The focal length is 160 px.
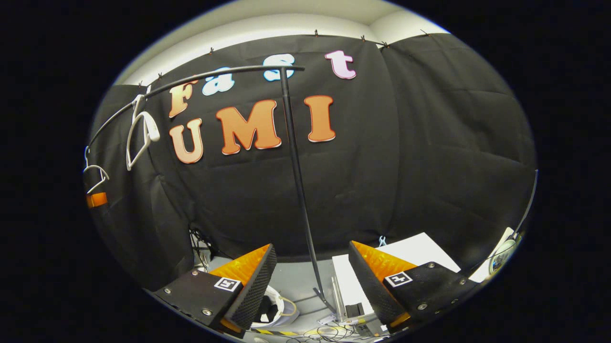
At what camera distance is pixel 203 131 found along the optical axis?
766mm

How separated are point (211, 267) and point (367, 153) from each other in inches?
69.87

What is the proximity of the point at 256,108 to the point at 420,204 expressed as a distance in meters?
1.469

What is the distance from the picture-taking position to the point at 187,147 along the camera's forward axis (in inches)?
30.26

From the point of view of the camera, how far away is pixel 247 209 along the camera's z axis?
37.38 inches

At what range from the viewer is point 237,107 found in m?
0.772

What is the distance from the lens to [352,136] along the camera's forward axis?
3.000ft

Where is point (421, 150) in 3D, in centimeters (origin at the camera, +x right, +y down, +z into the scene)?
(84.9, -20.5, 88.3)

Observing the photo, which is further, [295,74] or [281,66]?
[295,74]

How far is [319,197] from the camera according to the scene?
0.970 metres

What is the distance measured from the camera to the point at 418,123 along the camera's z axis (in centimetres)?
83.9

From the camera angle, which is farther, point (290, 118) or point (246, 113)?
point (246, 113)

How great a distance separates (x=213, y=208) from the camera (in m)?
0.918

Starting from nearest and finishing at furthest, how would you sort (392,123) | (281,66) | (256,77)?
(281,66)
(256,77)
(392,123)

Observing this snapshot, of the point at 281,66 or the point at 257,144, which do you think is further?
the point at 257,144

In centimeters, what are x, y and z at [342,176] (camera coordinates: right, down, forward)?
(22.8, 1.1, 95.9)

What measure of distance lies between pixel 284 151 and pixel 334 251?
0.980m

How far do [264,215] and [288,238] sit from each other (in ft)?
0.948

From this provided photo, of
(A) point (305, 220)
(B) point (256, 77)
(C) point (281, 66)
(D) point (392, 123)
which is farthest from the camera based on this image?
(D) point (392, 123)

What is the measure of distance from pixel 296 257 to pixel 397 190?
3.449 feet

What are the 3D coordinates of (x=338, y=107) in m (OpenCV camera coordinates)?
(0.196, -0.479, 0.859)

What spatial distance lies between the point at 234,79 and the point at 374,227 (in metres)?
1.623

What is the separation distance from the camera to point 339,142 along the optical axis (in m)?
0.911
